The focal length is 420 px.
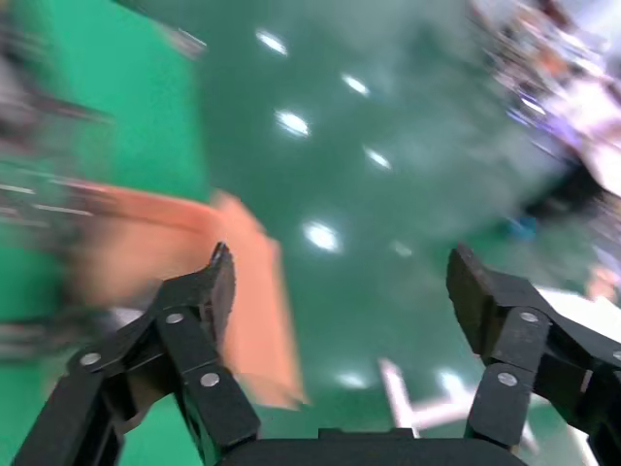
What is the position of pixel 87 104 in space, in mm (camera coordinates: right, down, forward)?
(-335, -194, 637)

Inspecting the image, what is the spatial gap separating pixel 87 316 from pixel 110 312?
25mm

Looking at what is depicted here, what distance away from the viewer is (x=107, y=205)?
0.560 meters

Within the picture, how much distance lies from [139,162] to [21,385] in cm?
34.6

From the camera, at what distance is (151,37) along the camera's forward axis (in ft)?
2.658

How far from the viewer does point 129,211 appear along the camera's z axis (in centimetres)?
58.0

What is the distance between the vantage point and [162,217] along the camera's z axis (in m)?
0.609

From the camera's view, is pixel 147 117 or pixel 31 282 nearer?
pixel 31 282

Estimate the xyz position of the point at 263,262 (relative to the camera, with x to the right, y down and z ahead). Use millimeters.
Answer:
(-80, 50, 720)

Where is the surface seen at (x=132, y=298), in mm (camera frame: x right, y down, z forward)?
(-223, 82, 530)

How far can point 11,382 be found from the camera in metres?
0.413

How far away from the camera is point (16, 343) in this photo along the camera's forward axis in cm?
43.1

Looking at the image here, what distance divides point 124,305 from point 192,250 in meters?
0.134

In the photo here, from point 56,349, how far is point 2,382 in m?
0.055

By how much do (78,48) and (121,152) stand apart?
8.02 inches

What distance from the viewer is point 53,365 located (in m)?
0.441

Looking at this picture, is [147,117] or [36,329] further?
[147,117]

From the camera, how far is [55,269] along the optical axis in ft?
1.606

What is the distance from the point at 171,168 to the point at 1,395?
0.387 metres

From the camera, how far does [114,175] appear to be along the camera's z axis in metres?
0.606
